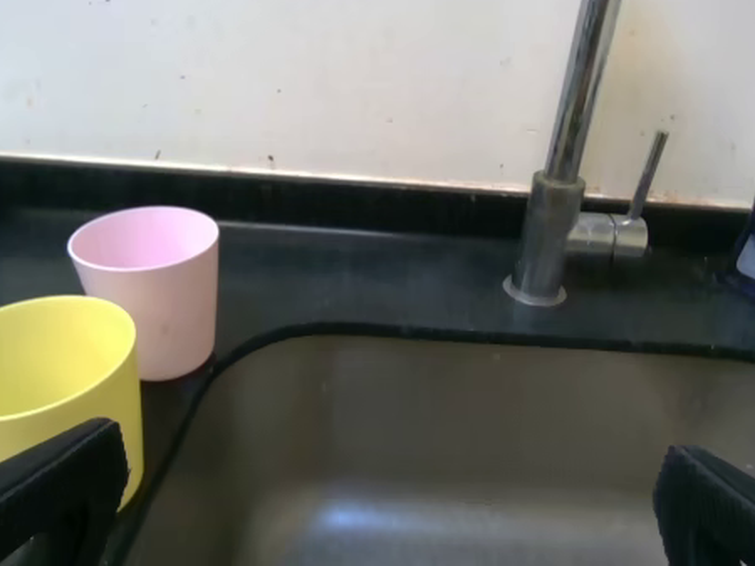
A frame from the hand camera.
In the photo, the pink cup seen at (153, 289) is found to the left of the gripper.
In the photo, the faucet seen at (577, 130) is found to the right of the gripper.
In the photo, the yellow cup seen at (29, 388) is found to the left of the gripper.
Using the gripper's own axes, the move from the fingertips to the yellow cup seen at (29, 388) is 16.6 cm left, 8.9 cm down and 12.0 cm forward.
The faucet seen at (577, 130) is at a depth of 36.7 cm.
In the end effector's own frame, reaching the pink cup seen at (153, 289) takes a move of 12.2 cm left, 6.3 cm down and 16.6 cm forward.
